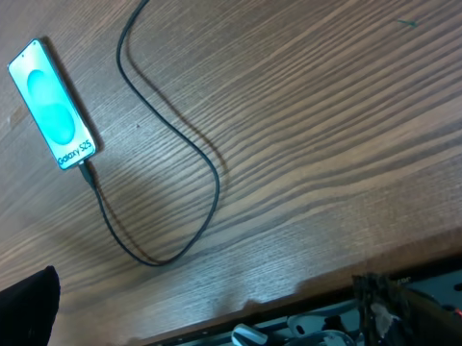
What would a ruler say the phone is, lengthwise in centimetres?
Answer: 14.6
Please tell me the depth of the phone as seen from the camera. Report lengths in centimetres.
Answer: 36.6
